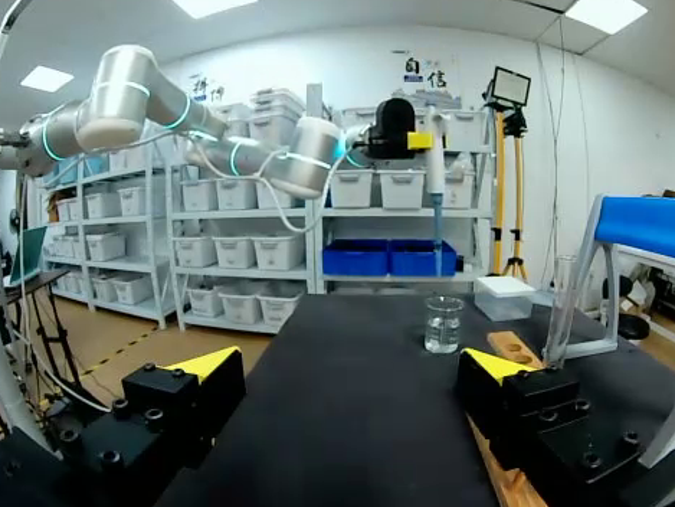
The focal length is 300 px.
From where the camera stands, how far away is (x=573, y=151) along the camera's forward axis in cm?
203.7

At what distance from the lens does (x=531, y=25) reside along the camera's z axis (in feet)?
5.43

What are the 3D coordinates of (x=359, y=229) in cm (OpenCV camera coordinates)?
(17.4, -19.3, 245.7)

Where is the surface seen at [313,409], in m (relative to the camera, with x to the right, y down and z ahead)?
(-0.032, 0.194, 0.343)

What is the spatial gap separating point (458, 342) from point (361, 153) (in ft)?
1.33

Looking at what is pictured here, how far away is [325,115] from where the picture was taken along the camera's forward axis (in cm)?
214.4

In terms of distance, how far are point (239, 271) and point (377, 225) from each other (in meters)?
1.13

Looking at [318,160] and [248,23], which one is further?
[248,23]

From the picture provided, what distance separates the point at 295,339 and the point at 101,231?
346.3cm

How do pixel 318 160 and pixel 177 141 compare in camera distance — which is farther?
pixel 177 141

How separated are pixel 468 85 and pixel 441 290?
1733 millimetres

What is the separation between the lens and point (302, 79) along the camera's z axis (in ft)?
7.55

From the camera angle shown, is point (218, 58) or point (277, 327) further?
point (218, 58)

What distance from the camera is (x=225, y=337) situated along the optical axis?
216.8cm

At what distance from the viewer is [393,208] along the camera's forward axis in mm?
1821

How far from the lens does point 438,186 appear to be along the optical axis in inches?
16.65

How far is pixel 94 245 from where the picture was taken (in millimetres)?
2321
